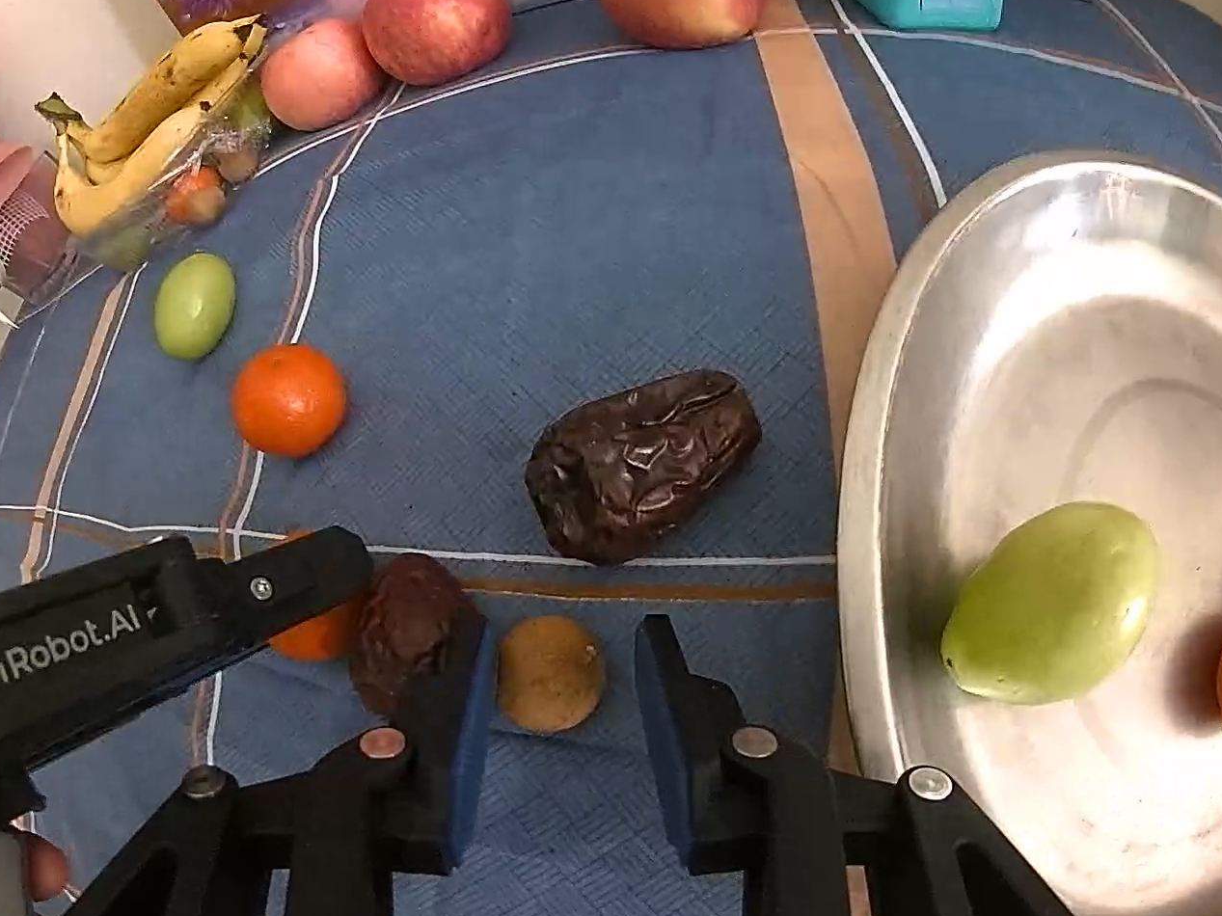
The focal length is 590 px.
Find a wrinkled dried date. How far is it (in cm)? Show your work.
Pixel: (629, 464)
Opposite edges: (536, 510), (757, 420)
Size in pixels = sqrt((757 - 536)**2 + (510 - 420)**2) = 239 px
Physical size ~ 5.3 cm
Distance = focal length * physical size / size in pixels = 590 * 5.3 / 239 = 13.1 cm
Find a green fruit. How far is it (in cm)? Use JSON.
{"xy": [195, 303], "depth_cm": 21.8}
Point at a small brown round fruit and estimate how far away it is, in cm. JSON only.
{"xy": [549, 660], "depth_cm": 12.0}
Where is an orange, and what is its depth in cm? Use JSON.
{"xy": [291, 394], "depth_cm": 16.9}
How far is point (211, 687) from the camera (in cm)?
17.4
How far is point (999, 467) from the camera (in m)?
0.114
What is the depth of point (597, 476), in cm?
12.0
